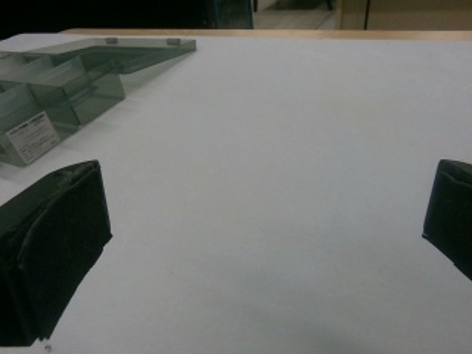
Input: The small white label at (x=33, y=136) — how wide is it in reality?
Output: approximately 31 millimetres
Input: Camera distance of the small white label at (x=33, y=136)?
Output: approximately 253 millimetres
